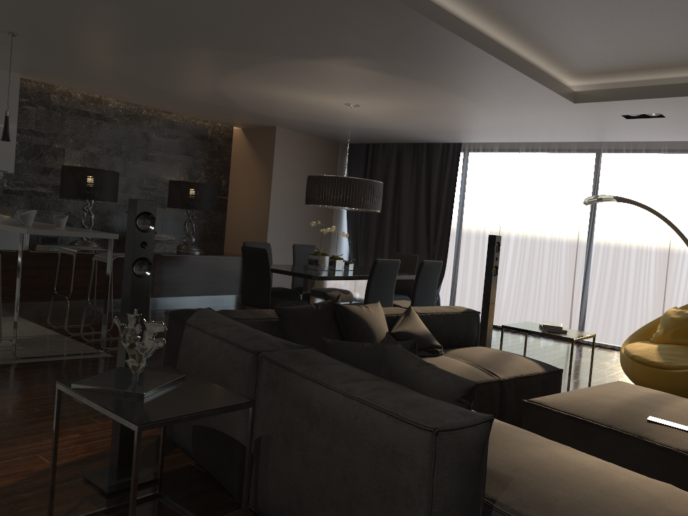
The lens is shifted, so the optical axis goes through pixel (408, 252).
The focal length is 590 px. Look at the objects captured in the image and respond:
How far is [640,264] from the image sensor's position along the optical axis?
7.19 m

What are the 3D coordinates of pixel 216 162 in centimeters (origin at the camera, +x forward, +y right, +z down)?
(848, -277, -128)

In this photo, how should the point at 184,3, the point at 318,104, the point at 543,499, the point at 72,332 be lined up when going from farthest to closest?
the point at 318,104 > the point at 72,332 > the point at 184,3 > the point at 543,499

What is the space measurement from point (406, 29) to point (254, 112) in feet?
12.8

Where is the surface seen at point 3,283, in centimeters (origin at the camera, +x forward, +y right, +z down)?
(592, -406, 32)

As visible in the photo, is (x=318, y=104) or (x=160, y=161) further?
(x=160, y=161)

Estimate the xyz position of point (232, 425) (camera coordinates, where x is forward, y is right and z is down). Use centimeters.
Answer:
(256, -77, 75)

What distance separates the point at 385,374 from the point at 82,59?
4641mm

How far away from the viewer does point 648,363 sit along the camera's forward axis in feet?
15.7

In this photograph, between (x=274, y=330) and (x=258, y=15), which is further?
(x=258, y=15)

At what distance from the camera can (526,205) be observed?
8037mm

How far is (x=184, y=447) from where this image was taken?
2.96 meters

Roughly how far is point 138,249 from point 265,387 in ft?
2.82

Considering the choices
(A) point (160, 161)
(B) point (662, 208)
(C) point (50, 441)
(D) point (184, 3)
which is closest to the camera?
(C) point (50, 441)

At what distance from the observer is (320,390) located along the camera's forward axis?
6.98 ft

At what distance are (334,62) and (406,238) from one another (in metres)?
4.41

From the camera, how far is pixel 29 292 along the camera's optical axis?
6102mm

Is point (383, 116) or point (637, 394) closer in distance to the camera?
point (637, 394)

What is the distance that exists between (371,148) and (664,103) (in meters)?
4.98

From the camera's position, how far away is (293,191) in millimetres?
8453

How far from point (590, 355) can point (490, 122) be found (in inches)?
114

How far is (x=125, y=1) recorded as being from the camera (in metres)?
3.68

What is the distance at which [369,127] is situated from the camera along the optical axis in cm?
747
